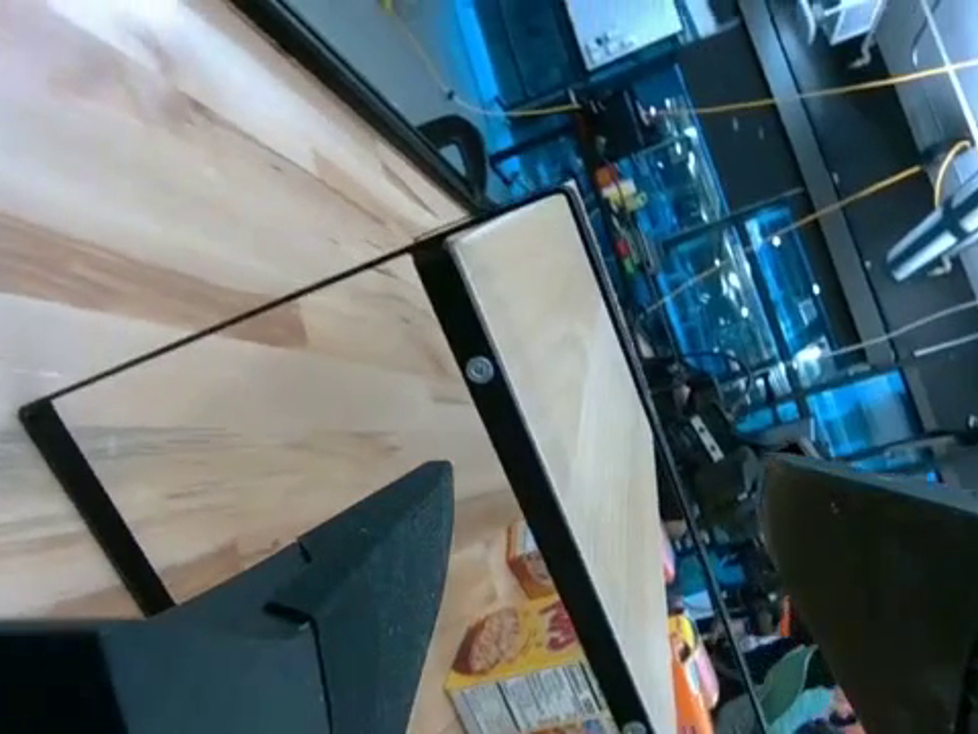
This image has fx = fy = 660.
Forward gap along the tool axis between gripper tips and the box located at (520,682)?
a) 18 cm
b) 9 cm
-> a
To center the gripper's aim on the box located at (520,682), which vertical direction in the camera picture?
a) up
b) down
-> b
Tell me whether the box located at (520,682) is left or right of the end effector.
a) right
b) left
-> b
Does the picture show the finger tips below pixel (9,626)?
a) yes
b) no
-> b
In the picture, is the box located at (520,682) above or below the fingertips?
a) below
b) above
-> a
